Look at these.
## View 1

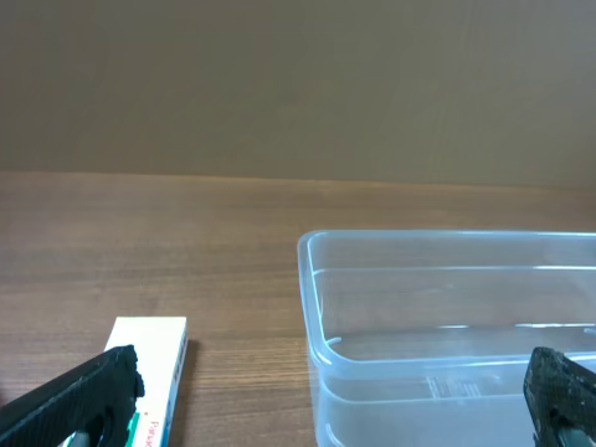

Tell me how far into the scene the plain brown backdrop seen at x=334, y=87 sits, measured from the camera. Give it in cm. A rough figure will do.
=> Roughly 55 centimeters.
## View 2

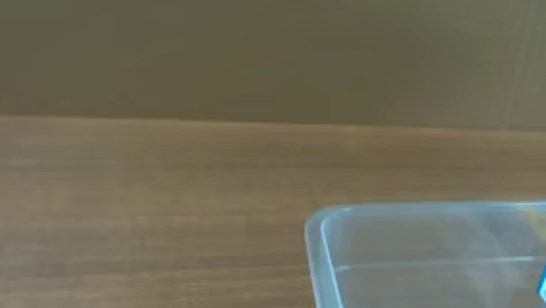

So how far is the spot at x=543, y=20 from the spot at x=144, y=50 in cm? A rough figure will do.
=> It comes to 37 centimeters.
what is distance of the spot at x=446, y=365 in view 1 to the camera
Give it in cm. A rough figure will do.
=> That's 19 centimeters.
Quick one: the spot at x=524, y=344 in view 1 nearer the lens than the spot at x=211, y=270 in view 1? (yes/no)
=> Yes
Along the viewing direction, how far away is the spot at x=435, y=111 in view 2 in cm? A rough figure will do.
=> It's roughly 62 centimeters from the lens.
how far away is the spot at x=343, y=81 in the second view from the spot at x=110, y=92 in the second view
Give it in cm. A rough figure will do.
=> 22 centimeters or so.
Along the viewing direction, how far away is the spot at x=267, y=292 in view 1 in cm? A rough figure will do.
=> I'd estimate 39 centimeters.
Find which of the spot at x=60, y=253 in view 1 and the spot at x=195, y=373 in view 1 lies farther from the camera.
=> The farther one is the spot at x=60, y=253 in view 1.
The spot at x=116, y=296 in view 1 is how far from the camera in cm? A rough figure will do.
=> Close to 38 centimeters.
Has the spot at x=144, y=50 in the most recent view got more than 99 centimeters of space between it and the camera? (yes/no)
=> No
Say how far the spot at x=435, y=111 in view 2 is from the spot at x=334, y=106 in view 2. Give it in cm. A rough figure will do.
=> The distance is about 10 centimeters.
